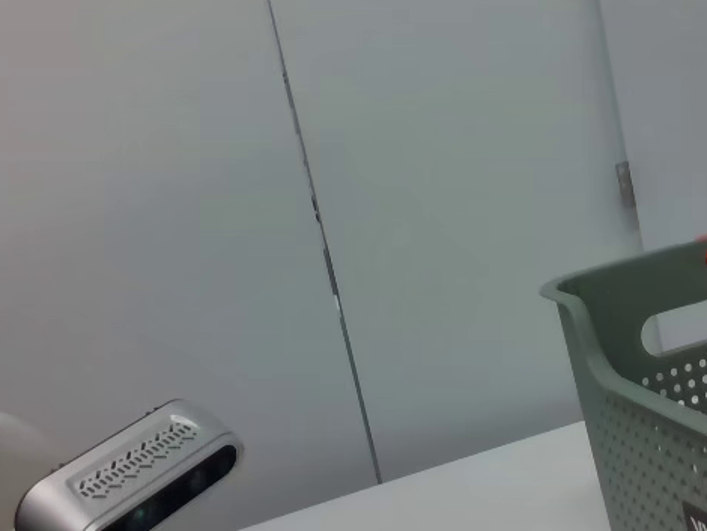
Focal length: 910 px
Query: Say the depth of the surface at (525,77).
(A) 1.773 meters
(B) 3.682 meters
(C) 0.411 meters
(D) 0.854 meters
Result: (D) 0.854 meters
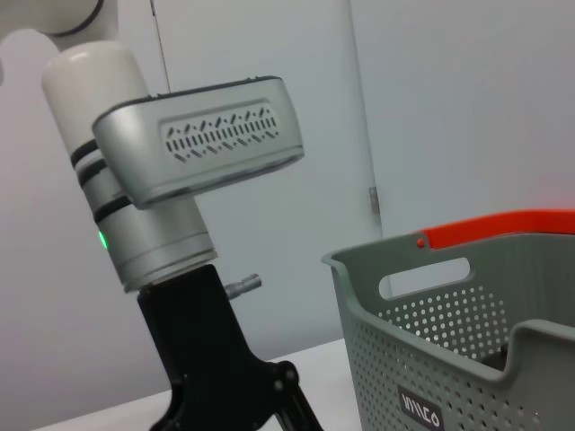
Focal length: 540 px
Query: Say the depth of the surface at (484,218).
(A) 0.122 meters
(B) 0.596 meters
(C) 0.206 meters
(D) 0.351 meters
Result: (B) 0.596 meters
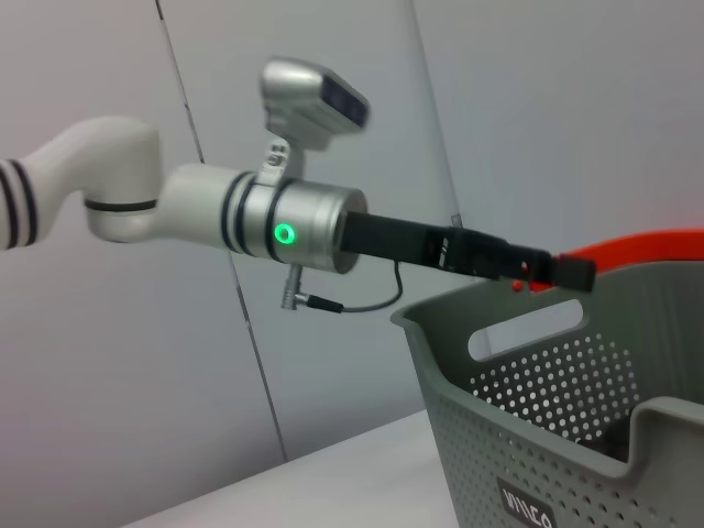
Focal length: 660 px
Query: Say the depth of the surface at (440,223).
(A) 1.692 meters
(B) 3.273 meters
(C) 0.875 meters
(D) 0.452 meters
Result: (C) 0.875 meters
